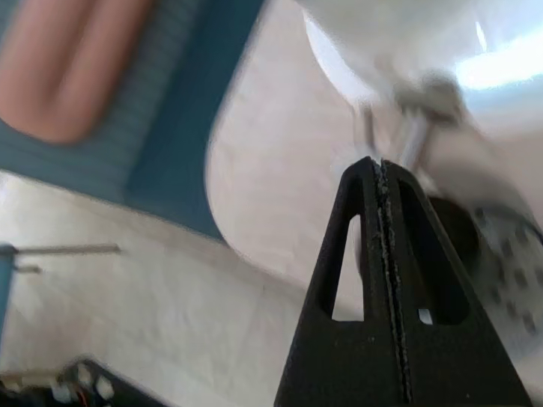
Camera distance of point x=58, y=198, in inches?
90.7 inches
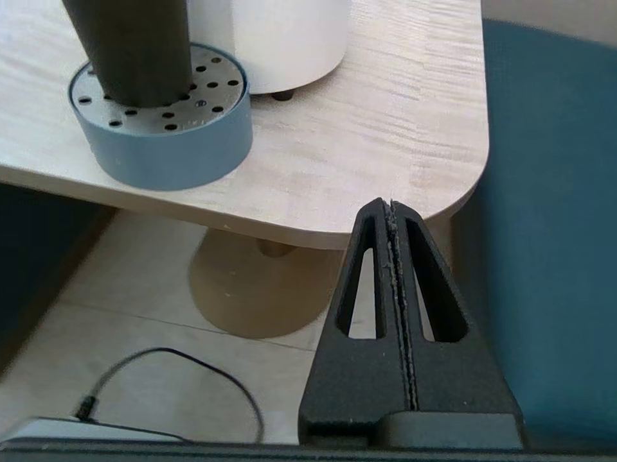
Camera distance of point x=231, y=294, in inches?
42.2 inches
